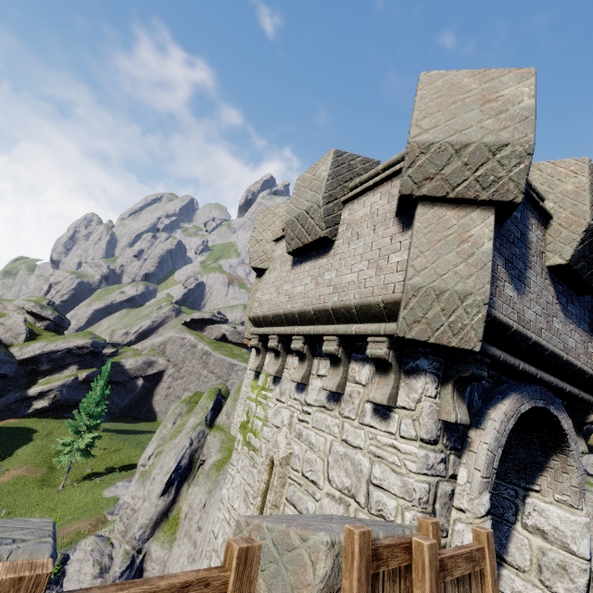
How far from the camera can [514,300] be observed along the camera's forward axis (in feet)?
12.8

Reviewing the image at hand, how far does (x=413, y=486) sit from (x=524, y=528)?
13.0 ft

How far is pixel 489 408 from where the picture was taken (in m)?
4.00

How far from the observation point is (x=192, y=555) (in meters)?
14.9

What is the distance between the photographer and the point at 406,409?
3658 mm

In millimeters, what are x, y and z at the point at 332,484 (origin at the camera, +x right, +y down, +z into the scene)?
(508, 2672, 4223)

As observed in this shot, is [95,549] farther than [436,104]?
Yes

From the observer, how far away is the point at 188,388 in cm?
5847

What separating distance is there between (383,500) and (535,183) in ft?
18.2

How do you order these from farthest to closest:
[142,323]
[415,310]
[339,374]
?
[142,323] > [339,374] > [415,310]

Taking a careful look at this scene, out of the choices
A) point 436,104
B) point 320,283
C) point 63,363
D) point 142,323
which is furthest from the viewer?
point 142,323

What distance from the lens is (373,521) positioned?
10.4 ft

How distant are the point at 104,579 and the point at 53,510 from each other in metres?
19.0

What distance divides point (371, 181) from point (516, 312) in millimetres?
2910

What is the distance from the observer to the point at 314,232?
551 centimetres

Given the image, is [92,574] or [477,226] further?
[92,574]

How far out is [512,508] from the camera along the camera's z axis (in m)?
5.53

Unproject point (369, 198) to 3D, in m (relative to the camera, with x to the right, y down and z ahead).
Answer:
(1.22, -1.64, 4.98)

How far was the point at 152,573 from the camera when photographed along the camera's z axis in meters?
15.2

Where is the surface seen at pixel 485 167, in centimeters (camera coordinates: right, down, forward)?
(222, -152, 349)

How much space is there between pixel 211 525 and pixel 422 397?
17157 millimetres

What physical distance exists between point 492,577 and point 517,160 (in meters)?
4.18

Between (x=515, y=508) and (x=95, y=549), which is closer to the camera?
(x=515, y=508)
